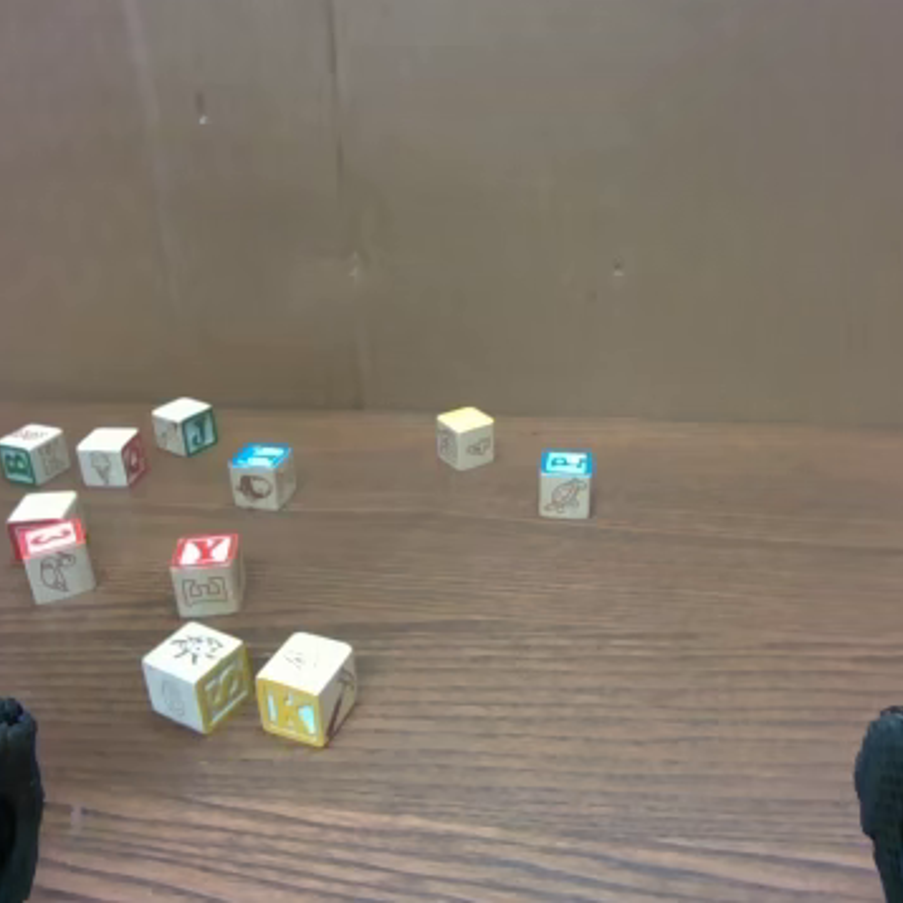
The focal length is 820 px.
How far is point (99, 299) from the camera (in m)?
0.650
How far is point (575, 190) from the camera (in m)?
0.560
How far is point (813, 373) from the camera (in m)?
0.596
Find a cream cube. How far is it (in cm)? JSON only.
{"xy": [198, 666], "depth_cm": 33.5}
